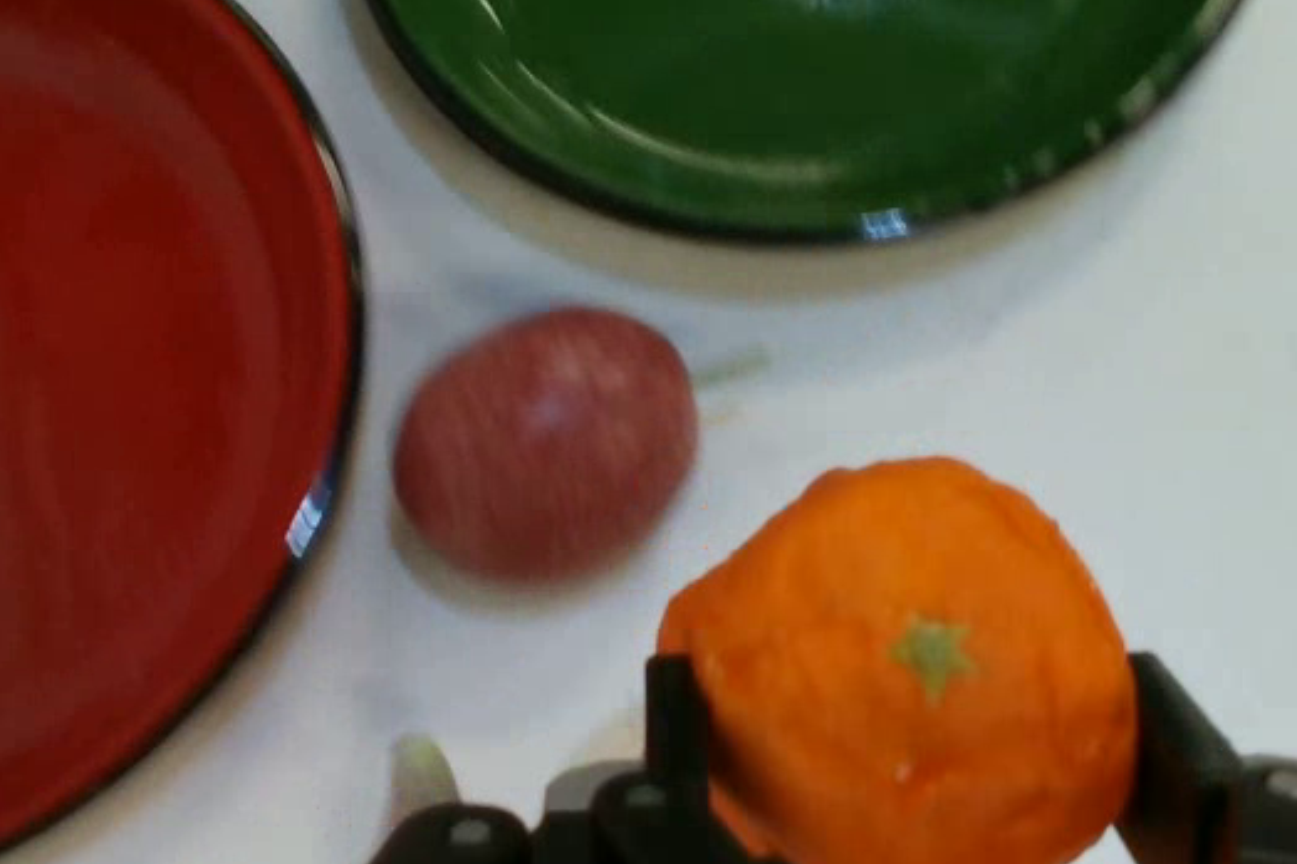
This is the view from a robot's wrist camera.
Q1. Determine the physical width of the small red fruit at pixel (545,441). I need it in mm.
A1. 69 mm

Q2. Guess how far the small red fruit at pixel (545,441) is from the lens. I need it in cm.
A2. 31.0 cm

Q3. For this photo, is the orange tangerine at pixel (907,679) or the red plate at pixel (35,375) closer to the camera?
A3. the orange tangerine

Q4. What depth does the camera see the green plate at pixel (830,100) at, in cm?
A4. 37.6 cm

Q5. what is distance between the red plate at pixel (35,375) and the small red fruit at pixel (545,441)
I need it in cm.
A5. 13.6 cm

